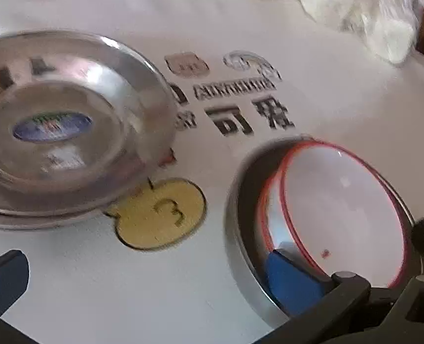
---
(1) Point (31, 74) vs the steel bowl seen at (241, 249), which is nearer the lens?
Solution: the steel bowl seen at (241, 249)
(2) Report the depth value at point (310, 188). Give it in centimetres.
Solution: 19.1 cm
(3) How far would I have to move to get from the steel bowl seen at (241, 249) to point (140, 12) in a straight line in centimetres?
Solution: 28.7 cm
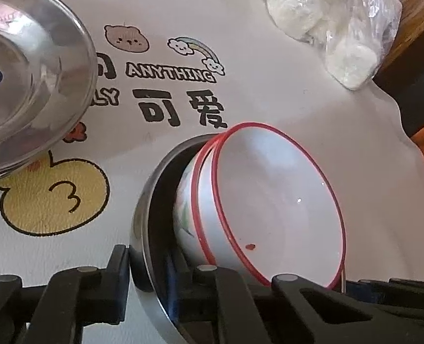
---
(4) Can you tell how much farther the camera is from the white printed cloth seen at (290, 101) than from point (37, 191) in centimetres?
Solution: 20.3 cm
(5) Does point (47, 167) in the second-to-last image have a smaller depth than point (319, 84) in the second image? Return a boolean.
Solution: true
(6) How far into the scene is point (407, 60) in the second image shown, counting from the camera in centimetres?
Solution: 60.7 cm
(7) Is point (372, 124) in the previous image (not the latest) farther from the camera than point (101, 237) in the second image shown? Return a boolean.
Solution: true
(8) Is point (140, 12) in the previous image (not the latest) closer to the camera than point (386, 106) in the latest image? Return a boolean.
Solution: true
